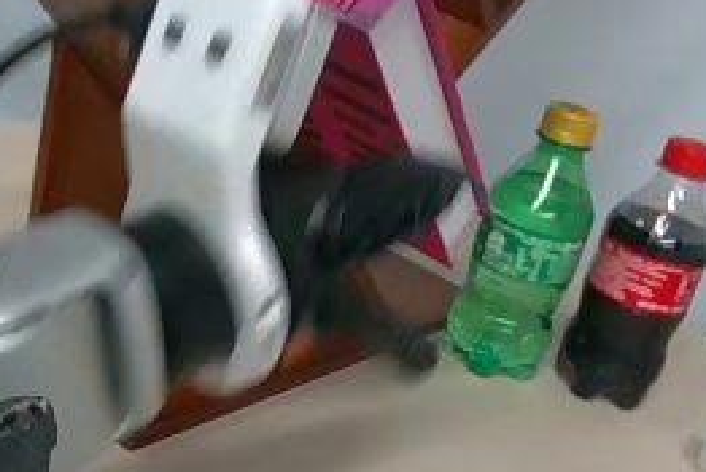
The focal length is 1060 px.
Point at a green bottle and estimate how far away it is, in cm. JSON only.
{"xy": [534, 233], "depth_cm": 57.6}
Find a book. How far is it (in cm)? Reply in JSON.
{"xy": [383, 98], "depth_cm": 38.9}
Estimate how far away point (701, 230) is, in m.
0.580
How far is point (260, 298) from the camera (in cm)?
30.4
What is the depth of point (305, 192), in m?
0.323
